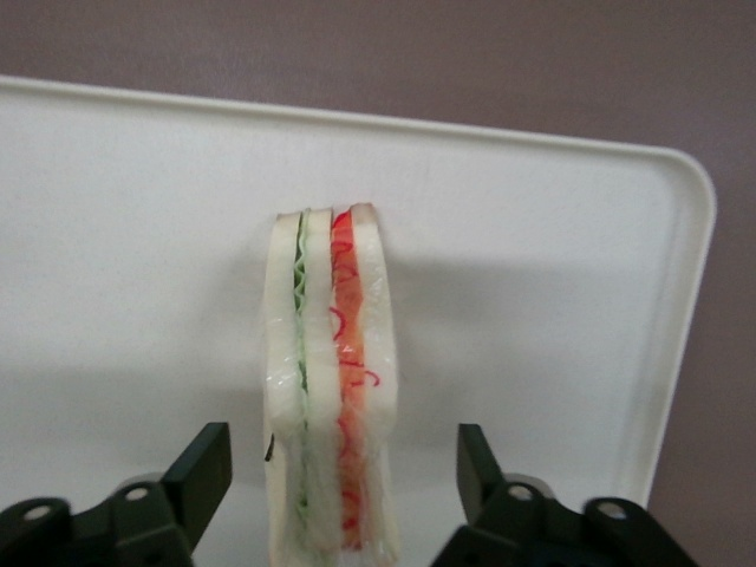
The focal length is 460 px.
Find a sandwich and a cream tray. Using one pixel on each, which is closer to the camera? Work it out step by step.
Sandwich: pixel (331, 378), depth: about 15.7 cm
Cream tray: pixel (142, 236), depth: about 21.1 cm
Comparison: 15.7 < 21.1
Answer: sandwich
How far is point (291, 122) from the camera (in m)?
0.208
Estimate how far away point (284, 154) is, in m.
0.210
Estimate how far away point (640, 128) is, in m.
0.226
